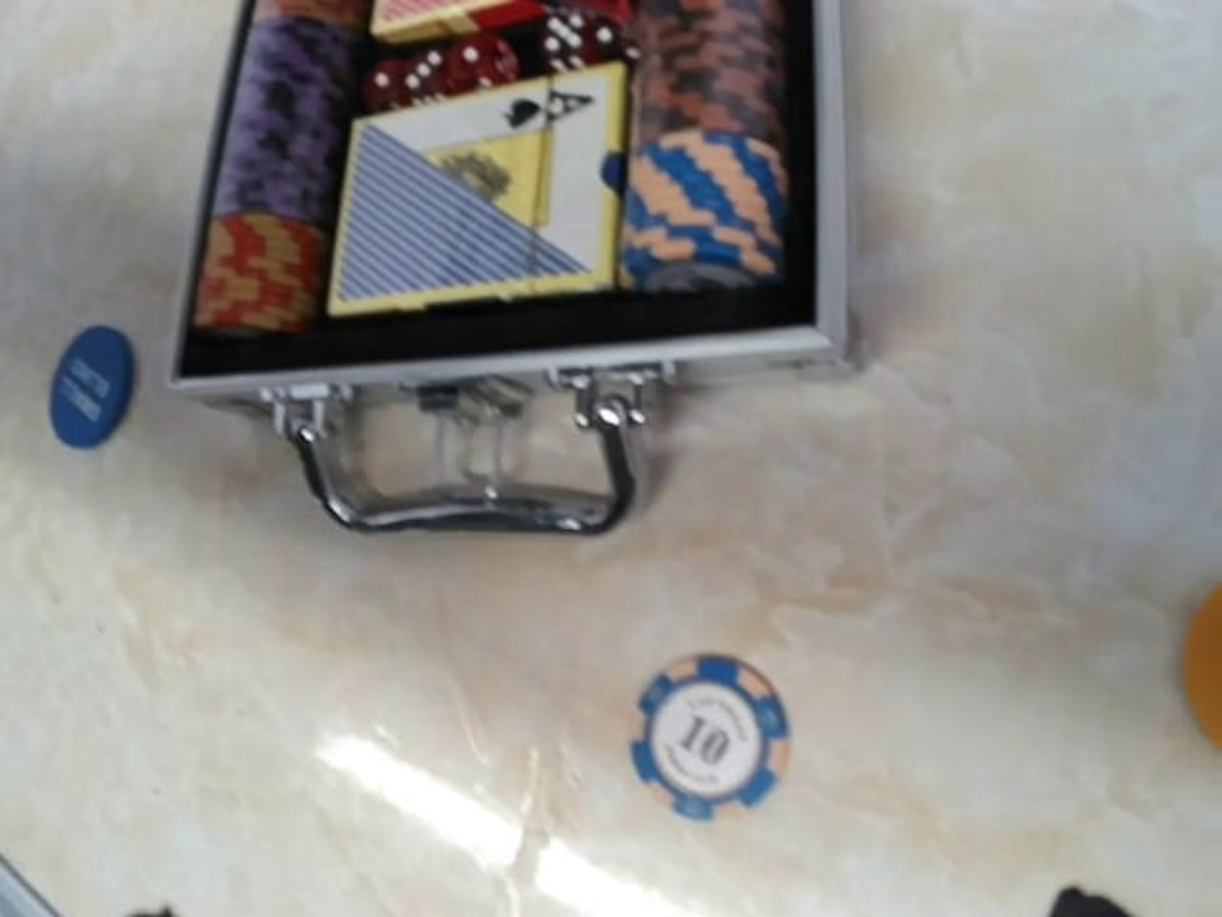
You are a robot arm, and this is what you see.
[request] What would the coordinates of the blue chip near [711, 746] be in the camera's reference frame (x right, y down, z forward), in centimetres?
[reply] (2.7, 7.0, 23.4)
